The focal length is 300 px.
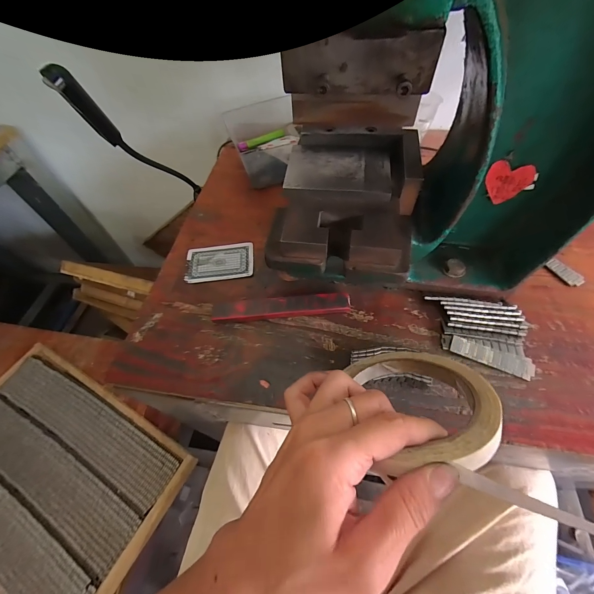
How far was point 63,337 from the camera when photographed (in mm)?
583

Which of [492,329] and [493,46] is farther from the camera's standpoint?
[492,329]

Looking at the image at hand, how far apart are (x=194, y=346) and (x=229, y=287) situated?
81 mm

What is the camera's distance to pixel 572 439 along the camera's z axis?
0.826 feet

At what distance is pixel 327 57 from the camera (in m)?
0.20

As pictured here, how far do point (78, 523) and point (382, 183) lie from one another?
1.912 ft

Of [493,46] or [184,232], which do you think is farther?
[184,232]

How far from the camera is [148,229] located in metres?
1.00

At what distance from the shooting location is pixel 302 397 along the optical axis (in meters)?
0.19

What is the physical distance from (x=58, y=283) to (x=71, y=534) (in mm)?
1068

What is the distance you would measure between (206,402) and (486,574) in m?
0.34

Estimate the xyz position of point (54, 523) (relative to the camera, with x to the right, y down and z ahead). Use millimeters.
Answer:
(-336, 313, 411)

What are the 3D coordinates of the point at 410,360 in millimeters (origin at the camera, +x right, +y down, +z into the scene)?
(86, 48, 224)

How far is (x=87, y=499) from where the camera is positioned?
1.389 feet

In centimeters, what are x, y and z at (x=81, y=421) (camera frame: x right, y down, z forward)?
(-34.7, 20.0, 47.8)

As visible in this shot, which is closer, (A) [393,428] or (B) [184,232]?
(A) [393,428]

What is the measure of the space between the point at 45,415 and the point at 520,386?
66.7 cm

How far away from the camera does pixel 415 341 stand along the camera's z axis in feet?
1.01

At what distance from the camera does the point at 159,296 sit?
360 mm

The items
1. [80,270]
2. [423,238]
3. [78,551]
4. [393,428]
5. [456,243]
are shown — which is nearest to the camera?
[393,428]

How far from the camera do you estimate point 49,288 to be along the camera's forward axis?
1157 millimetres

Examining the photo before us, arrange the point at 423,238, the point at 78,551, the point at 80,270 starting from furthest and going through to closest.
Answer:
1. the point at 80,270
2. the point at 78,551
3. the point at 423,238

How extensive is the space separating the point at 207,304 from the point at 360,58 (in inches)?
10.58
